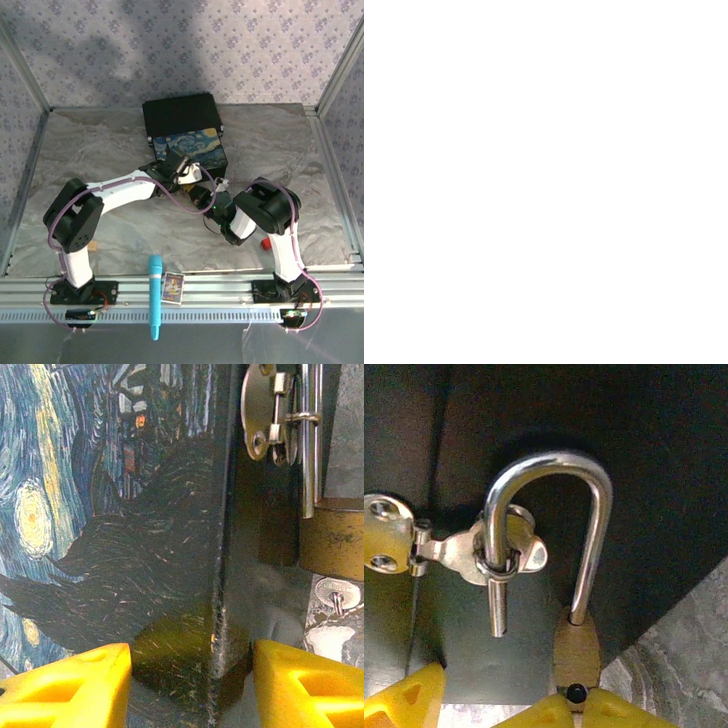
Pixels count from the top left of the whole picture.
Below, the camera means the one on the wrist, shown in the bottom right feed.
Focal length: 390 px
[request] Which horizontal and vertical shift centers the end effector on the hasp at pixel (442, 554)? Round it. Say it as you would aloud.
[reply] three centimetres left / four centimetres up
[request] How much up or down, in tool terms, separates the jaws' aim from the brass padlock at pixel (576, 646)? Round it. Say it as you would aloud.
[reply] one centimetre up
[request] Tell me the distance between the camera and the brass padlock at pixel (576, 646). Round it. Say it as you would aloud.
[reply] ten centimetres
